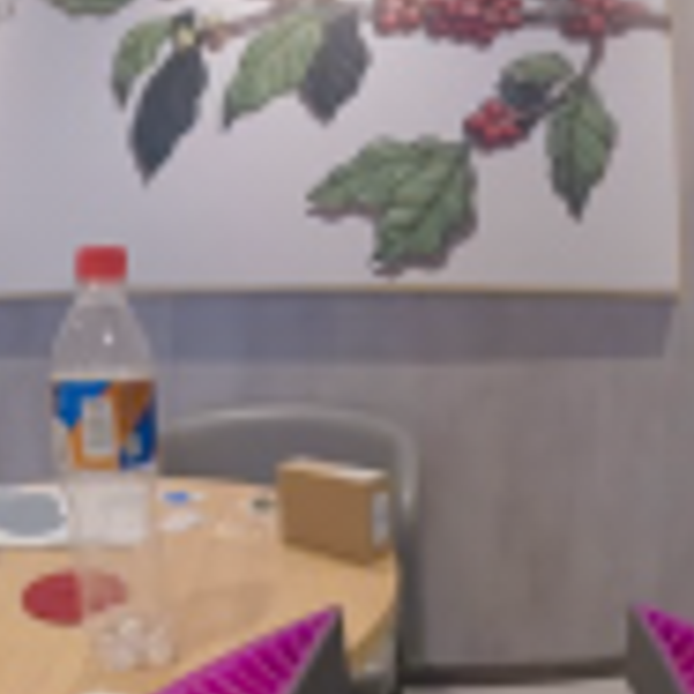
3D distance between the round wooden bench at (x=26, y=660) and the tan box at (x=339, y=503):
29 centimeters.
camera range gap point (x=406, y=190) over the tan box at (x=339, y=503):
90 centimeters.
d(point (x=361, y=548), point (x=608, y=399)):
112 centimeters.
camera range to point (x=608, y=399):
147 centimeters.
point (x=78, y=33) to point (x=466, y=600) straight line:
179 centimeters.
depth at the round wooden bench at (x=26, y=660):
34 centimeters.
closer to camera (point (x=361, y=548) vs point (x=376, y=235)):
Point (x=361, y=548).
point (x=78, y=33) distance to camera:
149 centimeters.
